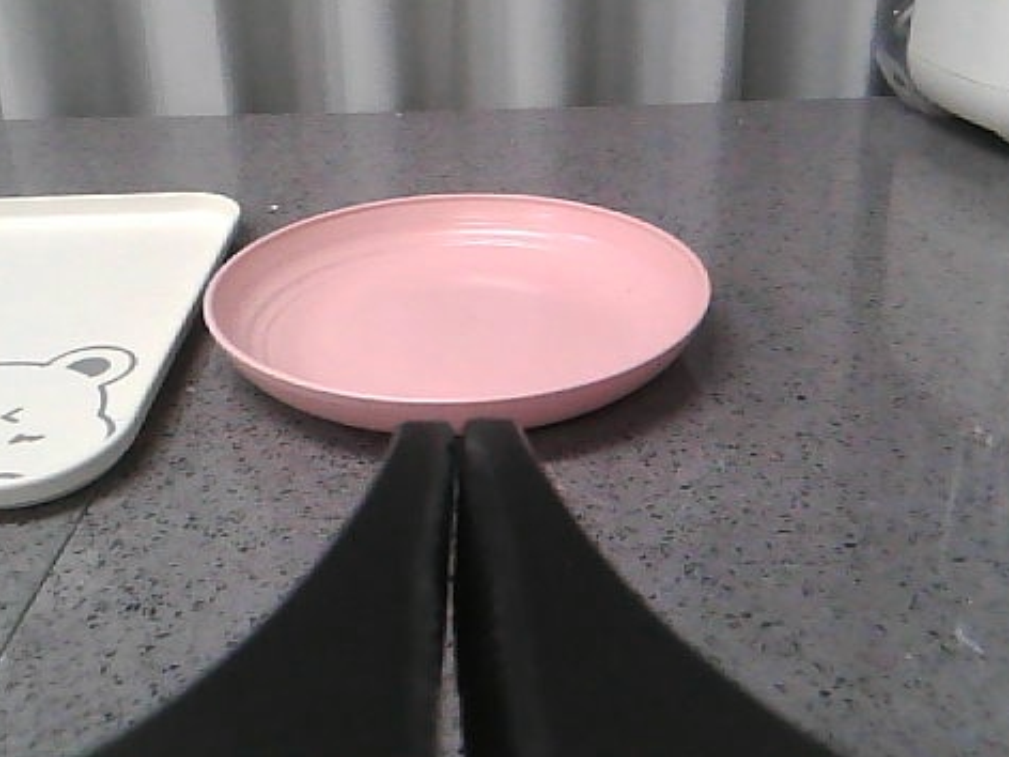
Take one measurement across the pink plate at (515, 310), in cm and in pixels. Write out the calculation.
True span ≈ 18.3 cm
Edge pixels: (206, 315), (706, 307)
Apparent span = sqrt((706 - 206)^2 + (315 - 307)^2) = 500 px
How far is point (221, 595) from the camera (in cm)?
27.9
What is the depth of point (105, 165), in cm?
67.1
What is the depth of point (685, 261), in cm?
42.7
